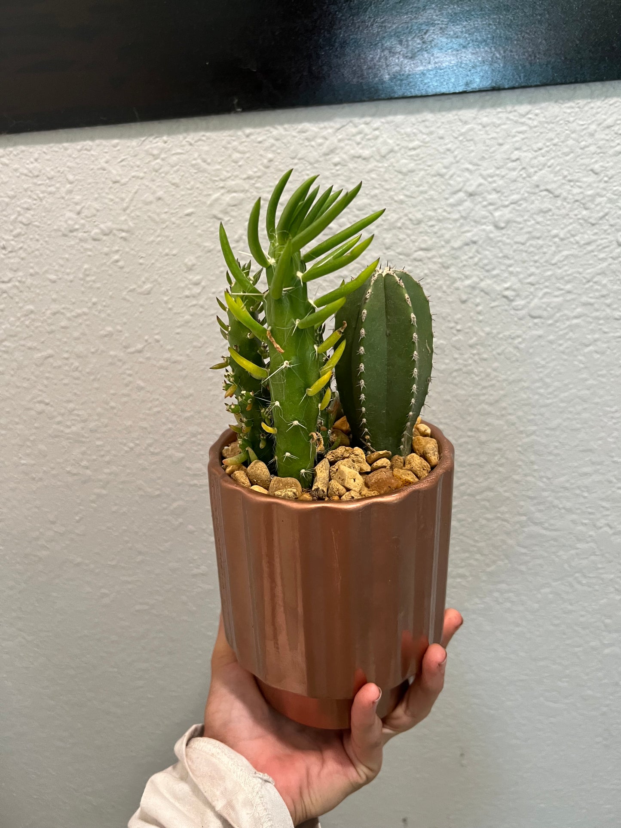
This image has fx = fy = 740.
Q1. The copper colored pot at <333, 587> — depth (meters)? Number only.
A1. 0.346

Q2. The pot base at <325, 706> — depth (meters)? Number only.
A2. 0.385

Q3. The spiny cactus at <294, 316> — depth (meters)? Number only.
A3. 0.318

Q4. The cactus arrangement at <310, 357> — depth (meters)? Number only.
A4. 0.327

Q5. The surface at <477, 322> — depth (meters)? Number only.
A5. 0.532

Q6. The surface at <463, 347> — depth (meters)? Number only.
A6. 0.539

